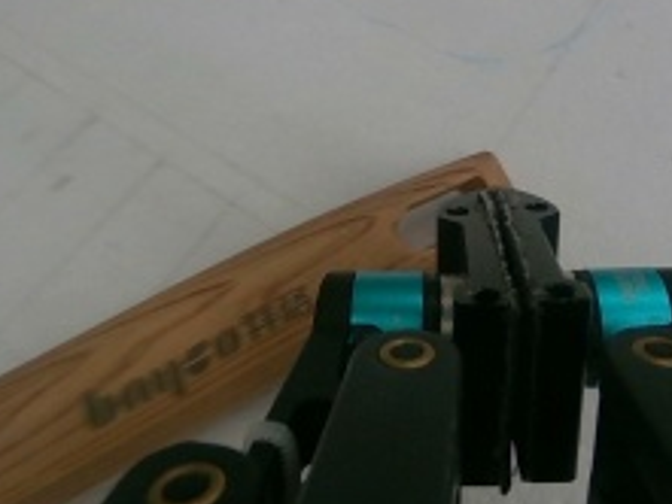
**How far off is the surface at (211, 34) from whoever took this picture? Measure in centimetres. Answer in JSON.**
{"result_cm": 15.9}

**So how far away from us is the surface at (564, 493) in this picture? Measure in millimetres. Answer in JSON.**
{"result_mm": 117}

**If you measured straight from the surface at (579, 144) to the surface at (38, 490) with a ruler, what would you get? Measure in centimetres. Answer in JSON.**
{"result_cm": 12.3}

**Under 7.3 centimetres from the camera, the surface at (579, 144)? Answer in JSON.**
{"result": false}

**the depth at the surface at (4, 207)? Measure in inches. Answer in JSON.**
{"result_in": 5.6}

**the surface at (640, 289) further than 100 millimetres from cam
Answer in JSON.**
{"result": false}

